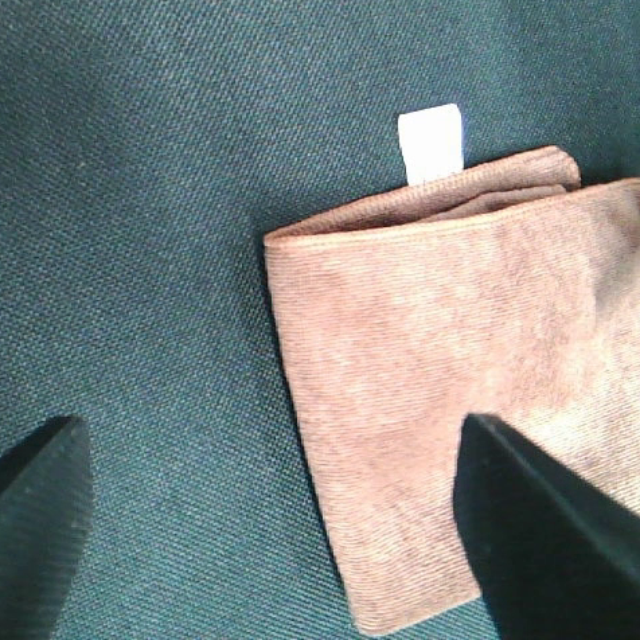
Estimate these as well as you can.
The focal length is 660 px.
the tag from gripper fingertips (centimetres)	17.8
the towel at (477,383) left-right relation to gripper	right
remaining stroke from the jaw tips to the towel (centimetres)	12.3
